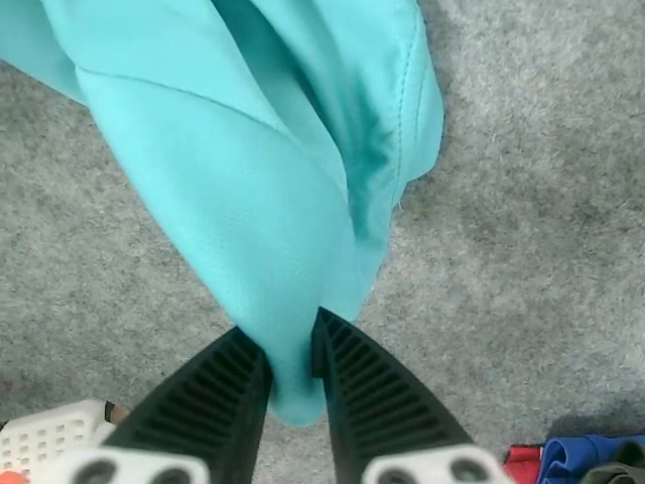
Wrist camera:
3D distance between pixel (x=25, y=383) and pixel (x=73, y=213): 103 mm
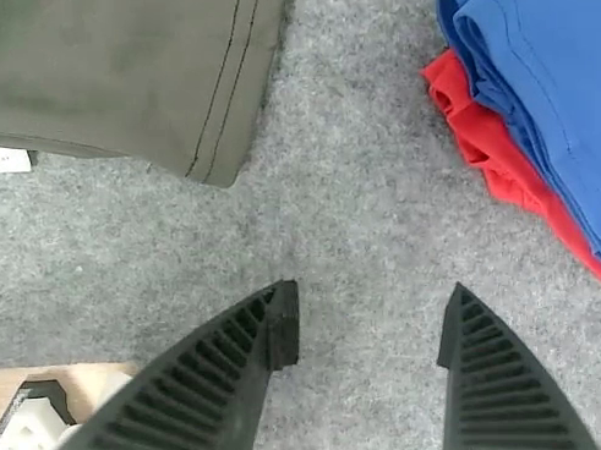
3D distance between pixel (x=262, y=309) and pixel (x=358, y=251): 122 mm
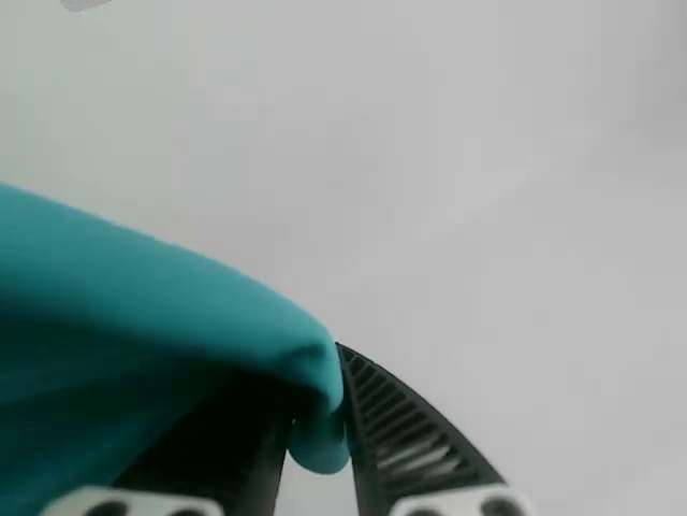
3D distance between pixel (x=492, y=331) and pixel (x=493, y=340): 11 mm
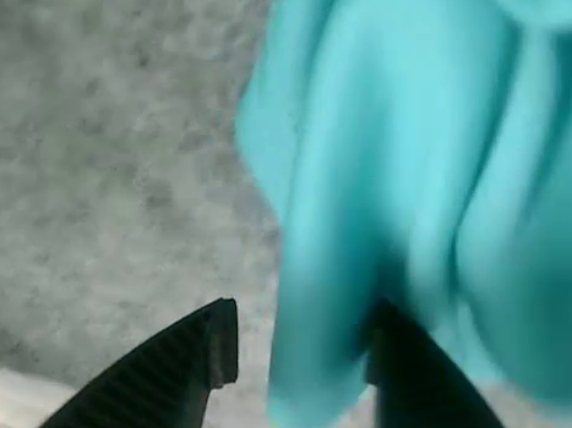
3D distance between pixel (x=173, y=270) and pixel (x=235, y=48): 68 mm
